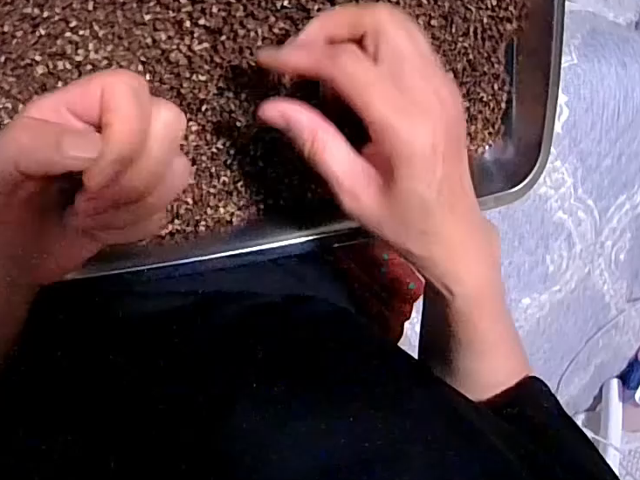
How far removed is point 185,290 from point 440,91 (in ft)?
0.672

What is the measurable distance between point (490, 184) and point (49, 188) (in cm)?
32.9

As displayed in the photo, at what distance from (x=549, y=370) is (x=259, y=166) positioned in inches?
23.47

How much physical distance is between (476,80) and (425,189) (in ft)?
0.582

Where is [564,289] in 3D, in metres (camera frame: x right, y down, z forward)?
(0.327, 0.075, 0.657)

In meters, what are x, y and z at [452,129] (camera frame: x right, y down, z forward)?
(0.069, -0.053, 0.265)

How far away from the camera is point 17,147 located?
0.555 ft

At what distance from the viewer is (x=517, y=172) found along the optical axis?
1.346 ft

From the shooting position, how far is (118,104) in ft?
0.625

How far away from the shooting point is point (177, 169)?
0.219 m

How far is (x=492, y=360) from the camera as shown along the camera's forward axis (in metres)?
0.338

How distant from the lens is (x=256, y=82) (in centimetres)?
31.8

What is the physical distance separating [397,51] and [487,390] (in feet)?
0.757

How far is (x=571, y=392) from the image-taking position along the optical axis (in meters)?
0.813

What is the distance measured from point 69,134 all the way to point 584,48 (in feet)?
1.849

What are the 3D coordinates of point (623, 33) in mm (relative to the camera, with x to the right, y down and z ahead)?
(411, -233, 580)

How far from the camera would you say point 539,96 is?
1.281 feet

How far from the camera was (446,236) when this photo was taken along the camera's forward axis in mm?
274
